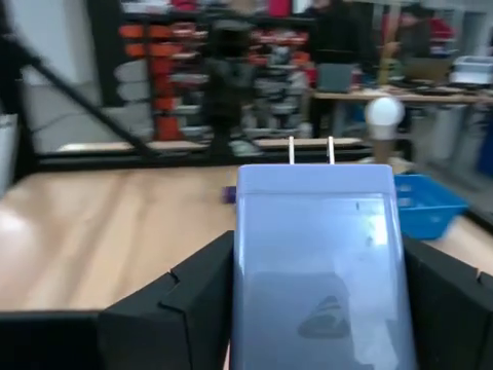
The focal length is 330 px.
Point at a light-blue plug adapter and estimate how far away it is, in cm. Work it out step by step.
Position in the image: (317, 247)
Edges: (233, 267), (405, 267)
Apparent span = 405 - 233 = 172 px
Physical span ≈ 4.3 cm
Distance from the camera = focal length · physical span / apparent span = 330 · 4.3 / 172 = 8.2 cm
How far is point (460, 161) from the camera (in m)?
2.993
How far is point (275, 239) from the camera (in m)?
0.085
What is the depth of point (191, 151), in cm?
68.8
